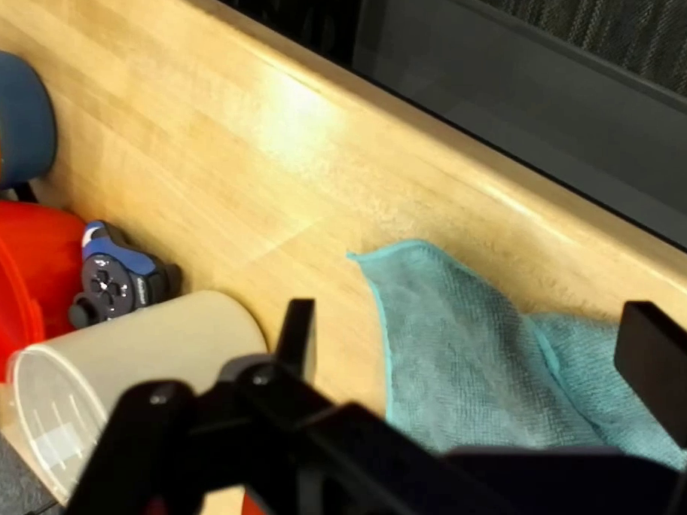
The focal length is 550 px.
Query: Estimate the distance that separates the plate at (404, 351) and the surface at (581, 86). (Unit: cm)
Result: I can't answer that: there isn't a plate in the photo.
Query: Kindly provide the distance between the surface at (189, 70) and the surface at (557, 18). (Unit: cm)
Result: 104.5 cm
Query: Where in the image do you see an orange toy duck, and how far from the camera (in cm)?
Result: No orange toy duck in view, so I can't say.
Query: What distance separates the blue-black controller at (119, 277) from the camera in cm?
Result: 36.9 cm
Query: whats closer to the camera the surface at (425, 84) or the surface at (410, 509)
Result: the surface at (410, 509)
